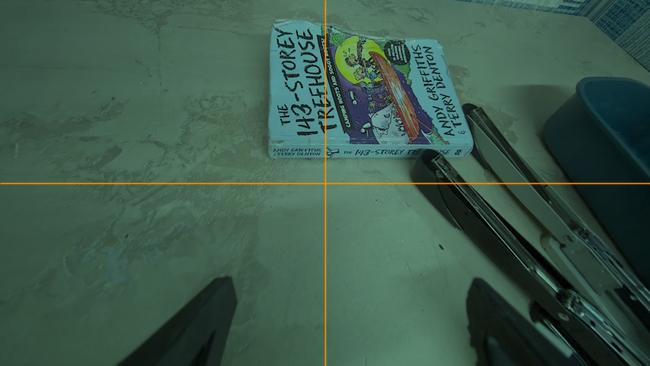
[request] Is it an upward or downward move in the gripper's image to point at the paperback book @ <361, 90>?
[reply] Up.
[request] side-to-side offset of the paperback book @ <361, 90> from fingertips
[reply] Right: 1.6 cm.
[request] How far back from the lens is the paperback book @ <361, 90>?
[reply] ~25.3 cm.
